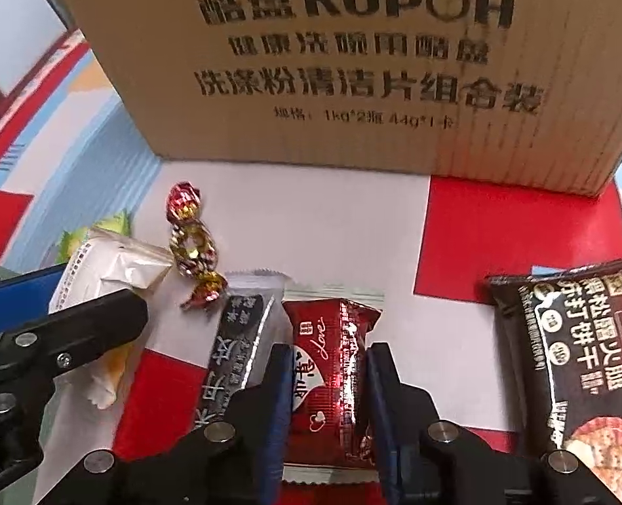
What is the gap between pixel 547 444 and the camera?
0.099m

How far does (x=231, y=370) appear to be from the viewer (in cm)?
13.1

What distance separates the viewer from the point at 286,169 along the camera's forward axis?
19.0 cm

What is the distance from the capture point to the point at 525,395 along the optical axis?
11.2 centimetres

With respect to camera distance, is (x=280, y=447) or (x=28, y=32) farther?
(x=28, y=32)

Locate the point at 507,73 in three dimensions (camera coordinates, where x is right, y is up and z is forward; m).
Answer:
(0.063, 0.058, 0.111)

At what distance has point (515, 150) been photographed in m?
0.140

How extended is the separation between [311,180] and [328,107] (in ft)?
0.141

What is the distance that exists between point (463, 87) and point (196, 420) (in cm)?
14.4

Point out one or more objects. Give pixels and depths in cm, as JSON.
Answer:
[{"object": "dark cracker packet", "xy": [586, 386], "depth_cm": 10.2}, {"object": "red snack packet", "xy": [331, 373], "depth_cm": 10.4}]

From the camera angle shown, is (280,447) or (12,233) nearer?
(280,447)

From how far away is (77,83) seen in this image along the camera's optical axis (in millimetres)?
302

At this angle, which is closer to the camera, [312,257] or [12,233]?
[312,257]

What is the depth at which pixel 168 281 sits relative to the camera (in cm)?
17.2

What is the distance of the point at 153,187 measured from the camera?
0.205m

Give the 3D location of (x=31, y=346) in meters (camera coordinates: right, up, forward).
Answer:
(-0.075, -0.025, 0.087)

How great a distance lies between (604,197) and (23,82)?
53.8cm

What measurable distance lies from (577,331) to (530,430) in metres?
0.036
